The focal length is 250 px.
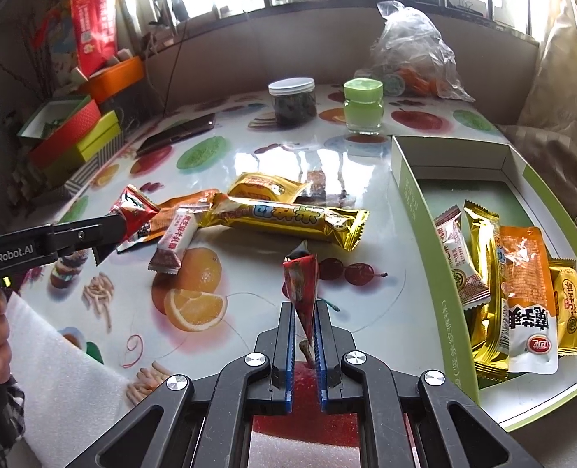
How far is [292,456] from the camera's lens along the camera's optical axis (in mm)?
89

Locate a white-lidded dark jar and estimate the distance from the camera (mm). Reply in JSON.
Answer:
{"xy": [292, 100], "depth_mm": 336}

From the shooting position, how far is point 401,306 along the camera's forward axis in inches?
5.60

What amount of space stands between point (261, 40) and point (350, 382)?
67.8cm

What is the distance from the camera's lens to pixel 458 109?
1.124 feet

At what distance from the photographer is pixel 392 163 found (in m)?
0.229

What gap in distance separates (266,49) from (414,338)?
25.73 inches

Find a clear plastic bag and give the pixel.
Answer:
(417, 54)

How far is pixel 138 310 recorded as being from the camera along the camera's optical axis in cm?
17.4

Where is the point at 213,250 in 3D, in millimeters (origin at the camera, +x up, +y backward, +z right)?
(-14, -203, -62)

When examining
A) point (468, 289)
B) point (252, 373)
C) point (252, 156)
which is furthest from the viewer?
point (252, 156)

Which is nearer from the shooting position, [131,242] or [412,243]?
[412,243]

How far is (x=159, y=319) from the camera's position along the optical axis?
0.166 meters

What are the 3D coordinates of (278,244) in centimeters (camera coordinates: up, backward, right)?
(-0.8, -19.6, -0.8)

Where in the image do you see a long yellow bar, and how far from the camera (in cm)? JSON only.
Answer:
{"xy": [289, 220], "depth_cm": 18.2}

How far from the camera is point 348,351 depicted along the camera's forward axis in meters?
0.079

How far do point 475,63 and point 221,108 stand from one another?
63.1 centimetres

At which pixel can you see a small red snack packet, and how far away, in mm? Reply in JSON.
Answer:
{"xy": [301, 287], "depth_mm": 113}

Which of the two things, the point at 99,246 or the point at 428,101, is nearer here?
the point at 99,246

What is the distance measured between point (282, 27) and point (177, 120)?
0.336 metres

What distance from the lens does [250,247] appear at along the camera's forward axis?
0.198 metres

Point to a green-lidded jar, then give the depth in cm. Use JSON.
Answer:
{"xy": [363, 105], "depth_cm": 28.3}

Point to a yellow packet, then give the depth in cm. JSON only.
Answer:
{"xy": [266, 187], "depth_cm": 21.8}
